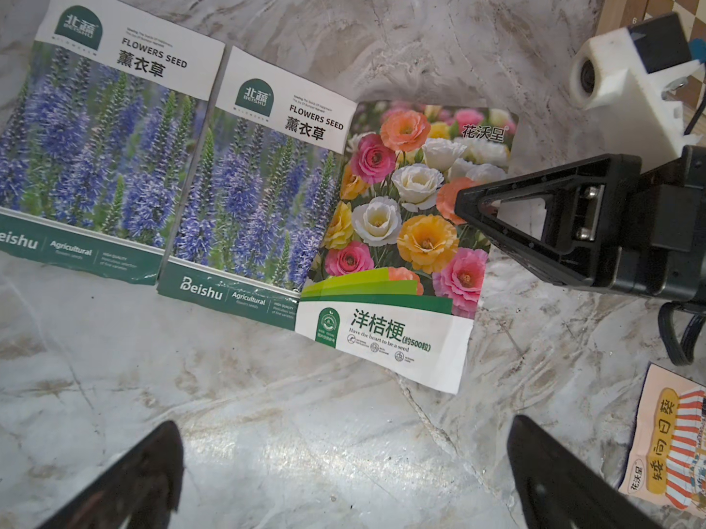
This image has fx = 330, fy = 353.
How much approach distance remains between the fingertips and the pink packet at (687, 457)?
A: 239mm B: 444mm C: 128mm
Answer: C
what's the side-to-side gap from the fingers to the mixed-flower packet at (401, 231)
A: 37mm to the right B: 37mm to the left
Answer: A
Can you tell me the distance from the gripper's fingers to the lavender packet at (240, 190)?
A: 764mm B: 184mm C: 375mm D: 1557mm
Answer: B
How far sideways must you move the gripper to be aligned with the pink packet at (687, 457)?
A: 320mm to the right B: 320mm to the left
Answer: A
Self-check: in my camera frame, up or down to aim at the pink packet at (687, 457)?
A: down B: up
Answer: A
distance from camera to the mixed-flower packet at (401, 231)?
A: 37mm B: 123mm C: 68mm D: 223mm
Answer: D
